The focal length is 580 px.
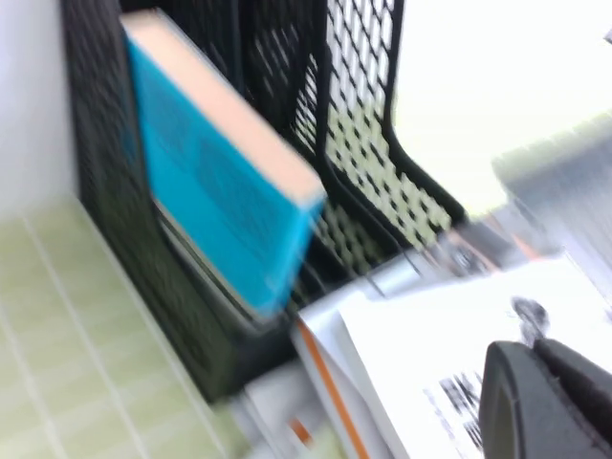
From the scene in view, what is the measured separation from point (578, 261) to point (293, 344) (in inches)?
9.05

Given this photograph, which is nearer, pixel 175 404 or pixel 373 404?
pixel 373 404

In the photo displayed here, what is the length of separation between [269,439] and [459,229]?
0.22 m

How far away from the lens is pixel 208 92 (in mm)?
333

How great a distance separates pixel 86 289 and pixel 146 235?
94 millimetres

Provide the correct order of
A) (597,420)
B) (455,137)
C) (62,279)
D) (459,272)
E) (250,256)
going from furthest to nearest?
(455,137) > (62,279) > (459,272) > (250,256) > (597,420)

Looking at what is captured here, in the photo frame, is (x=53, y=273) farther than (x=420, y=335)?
Yes

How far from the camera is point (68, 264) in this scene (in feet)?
1.73

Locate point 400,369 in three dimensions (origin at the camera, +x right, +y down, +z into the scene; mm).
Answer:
(57, 84, 364)

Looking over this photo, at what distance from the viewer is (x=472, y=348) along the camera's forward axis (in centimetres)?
38.4

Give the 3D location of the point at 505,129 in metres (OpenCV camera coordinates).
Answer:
(0.270, -0.145, 0.801)

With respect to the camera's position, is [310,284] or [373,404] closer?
[373,404]

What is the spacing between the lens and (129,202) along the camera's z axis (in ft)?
1.53

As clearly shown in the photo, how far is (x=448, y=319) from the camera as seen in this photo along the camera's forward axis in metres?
0.40

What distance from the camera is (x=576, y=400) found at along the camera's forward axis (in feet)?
0.31

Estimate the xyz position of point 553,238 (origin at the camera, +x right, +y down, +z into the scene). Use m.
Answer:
(0.197, 0.003, 0.471)

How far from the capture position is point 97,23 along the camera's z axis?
0.38m

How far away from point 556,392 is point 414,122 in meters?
0.70

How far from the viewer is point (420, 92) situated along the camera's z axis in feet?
2.67

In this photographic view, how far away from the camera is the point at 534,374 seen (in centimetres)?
9.8

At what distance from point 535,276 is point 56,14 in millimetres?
407

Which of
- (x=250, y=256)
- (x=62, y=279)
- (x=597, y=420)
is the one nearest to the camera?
(x=597, y=420)

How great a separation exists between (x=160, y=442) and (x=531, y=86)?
0.74 meters
